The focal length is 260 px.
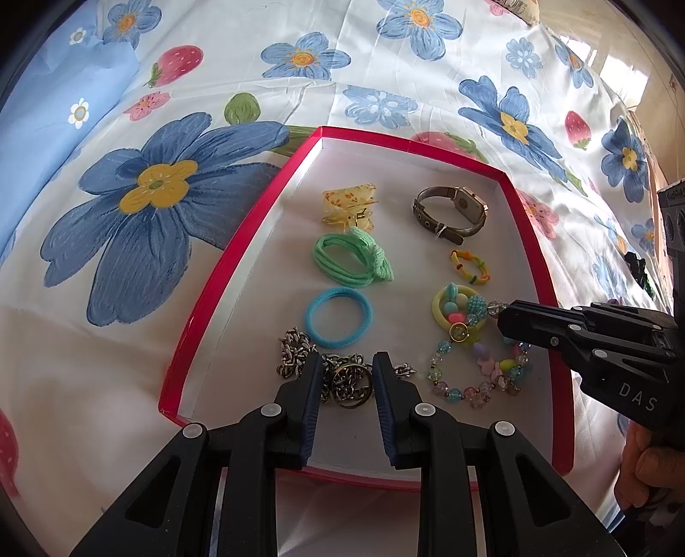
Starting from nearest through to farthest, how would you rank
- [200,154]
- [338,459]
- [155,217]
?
[338,459], [155,217], [200,154]

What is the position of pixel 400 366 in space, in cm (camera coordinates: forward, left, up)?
(15.1, -3.2, -4.3)

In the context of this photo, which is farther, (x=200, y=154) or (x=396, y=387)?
(x=200, y=154)

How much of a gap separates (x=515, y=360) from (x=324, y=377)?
127 millimetres

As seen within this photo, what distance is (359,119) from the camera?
333 millimetres

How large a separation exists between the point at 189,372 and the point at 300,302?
82 millimetres

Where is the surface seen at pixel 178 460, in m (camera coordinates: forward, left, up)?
(0.052, 0.046, -0.046)

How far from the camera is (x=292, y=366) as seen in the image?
144mm

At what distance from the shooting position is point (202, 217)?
0.622ft

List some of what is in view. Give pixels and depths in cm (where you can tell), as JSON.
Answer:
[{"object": "watch", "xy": [454, 212], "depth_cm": 23.8}, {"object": "small beaded ring", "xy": [470, 267]}, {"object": "pastel bead bracelet", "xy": [480, 373]}, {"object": "red-rimmed tray", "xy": [223, 274], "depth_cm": 15.2}, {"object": "silver chain", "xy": [345, 377]}, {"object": "yellow ring charm", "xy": [458, 306]}]

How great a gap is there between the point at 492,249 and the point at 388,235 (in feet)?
0.324

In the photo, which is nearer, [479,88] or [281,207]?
[281,207]

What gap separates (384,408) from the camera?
0.085 meters

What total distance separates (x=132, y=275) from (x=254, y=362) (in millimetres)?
120

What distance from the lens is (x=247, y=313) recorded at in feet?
0.528

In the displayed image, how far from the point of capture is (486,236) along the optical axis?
0.223 metres

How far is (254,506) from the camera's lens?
0.042m

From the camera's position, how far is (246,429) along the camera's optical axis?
67 mm
